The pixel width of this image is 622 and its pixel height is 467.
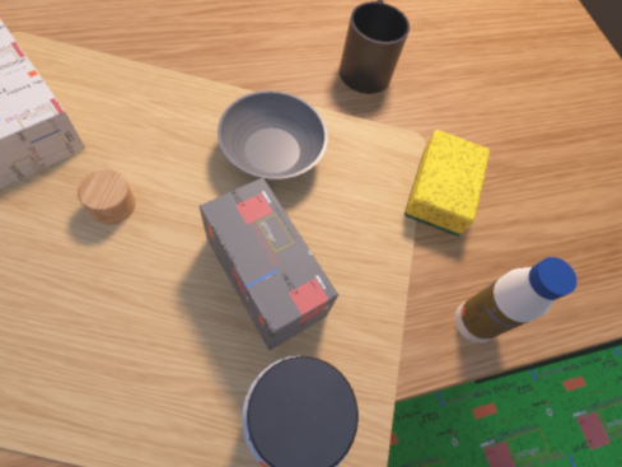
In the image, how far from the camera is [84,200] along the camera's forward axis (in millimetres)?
414

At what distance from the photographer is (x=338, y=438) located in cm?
28.4

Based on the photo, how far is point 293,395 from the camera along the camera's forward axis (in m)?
0.29

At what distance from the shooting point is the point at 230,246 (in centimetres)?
36.8

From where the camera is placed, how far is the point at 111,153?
47.6 centimetres

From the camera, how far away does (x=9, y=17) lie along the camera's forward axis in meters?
0.55

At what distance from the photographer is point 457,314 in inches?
17.20

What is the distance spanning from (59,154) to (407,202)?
1.234 ft

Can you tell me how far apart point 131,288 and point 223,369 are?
11.7cm

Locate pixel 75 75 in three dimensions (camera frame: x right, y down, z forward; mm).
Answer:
(-277, -186, 516)

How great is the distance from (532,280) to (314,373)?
0.18 metres

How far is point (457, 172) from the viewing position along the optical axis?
470mm

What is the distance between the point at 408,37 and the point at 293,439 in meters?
0.55

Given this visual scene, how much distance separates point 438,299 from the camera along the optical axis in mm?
448

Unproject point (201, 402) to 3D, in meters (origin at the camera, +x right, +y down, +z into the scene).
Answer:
(-0.095, 0.147, 0.379)

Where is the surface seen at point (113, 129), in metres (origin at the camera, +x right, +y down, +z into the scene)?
(-0.221, -0.117, 0.490)

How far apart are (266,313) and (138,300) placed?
5.59 inches
